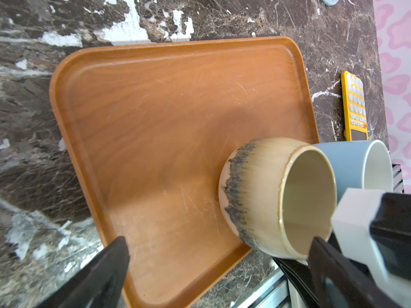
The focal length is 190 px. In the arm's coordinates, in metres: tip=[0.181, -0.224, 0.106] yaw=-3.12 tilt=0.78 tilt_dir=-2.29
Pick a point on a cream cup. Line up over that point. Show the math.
Cream cup: at (258, 193)
Going straight down, the gripper lands at: (156, 207)
Offset right in the picture ≈ 0.056 m
Offset up in the picture ≈ 0.015 m
Picture right, in the arm's axes = (cos(yaw), sin(yaw)) = (cos(-3.12), sin(-3.12)) = (-1.000, -0.022)
Picture up, in the arm's axes = (-sin(yaw), cos(yaw)) = (0.022, -1.000)
Move = offset right × picture right + offset up × picture up = 0.056 × (-1.000, -0.022) + 0.015 × (0.022, -1.000) = (-0.056, -0.016) m
Target = tip + move = (0.181, -0.224) + (-0.056, -0.016) = (0.125, -0.240) m
Distance to move = √((-0.056)² + (-0.016)²) = 0.058 m
Already lined up (within 0.02 m)? 0.058 ≥ 0.02, so no
